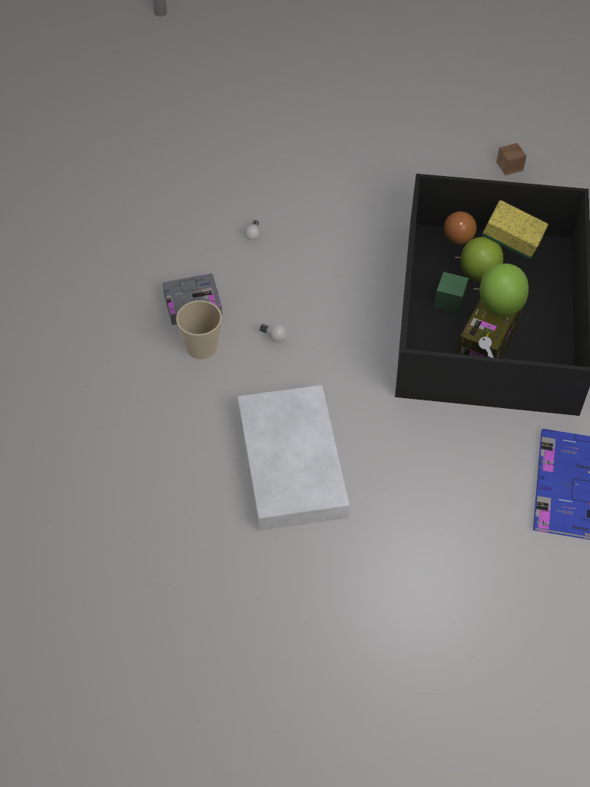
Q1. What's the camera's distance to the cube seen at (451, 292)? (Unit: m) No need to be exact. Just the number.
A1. 2.0

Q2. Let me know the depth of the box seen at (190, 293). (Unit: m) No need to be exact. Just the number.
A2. 2.0

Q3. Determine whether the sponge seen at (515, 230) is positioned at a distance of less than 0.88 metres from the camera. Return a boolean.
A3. False

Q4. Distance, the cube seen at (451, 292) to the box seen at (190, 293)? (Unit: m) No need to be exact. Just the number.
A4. 0.4

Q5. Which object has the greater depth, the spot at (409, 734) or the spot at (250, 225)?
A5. spot at (250, 225)

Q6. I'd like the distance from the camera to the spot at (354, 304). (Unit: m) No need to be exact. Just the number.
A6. 2.1

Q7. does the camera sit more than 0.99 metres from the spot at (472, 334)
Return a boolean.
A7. True

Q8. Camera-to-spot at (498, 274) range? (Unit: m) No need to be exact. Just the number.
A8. 1.9

